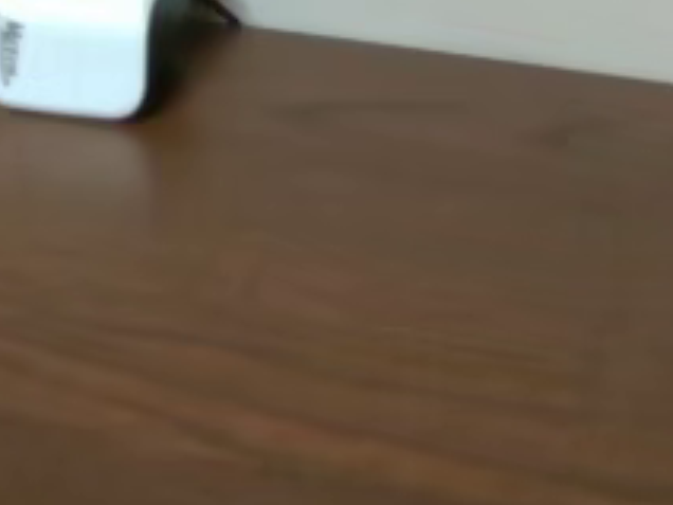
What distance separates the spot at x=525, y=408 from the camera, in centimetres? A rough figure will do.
Roughly 36 cm.
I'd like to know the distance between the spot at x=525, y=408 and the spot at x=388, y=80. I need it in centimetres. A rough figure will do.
It comes to 26 cm.
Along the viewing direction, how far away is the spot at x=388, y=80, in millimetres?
569 mm.
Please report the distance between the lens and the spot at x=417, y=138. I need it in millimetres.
Depth: 518 mm.
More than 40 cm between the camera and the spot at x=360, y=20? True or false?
True.
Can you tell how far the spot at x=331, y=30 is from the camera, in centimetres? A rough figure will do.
Close to 61 cm.
